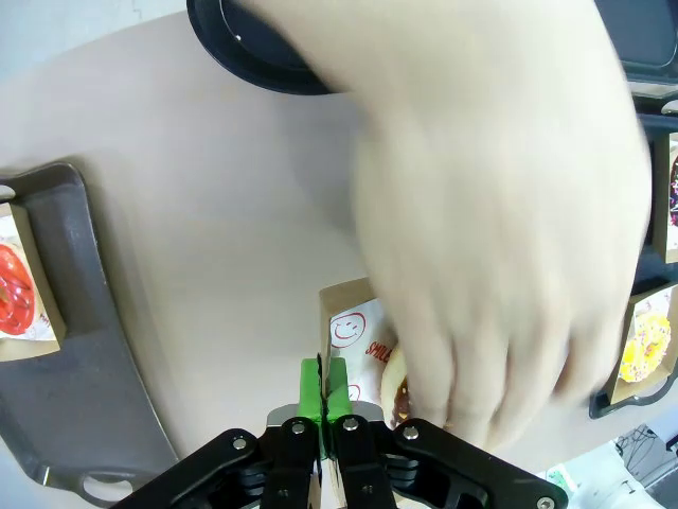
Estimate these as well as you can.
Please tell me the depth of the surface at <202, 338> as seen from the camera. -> 13.3 in.
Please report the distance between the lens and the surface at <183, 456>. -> 14.8 in.
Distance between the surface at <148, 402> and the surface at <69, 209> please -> 8.0 in.
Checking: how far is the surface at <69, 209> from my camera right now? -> 11.4 in.
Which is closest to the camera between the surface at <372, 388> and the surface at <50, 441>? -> The surface at <372, 388>.
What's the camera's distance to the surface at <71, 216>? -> 11.5 in.
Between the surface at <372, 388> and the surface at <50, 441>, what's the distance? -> 17.9 in.
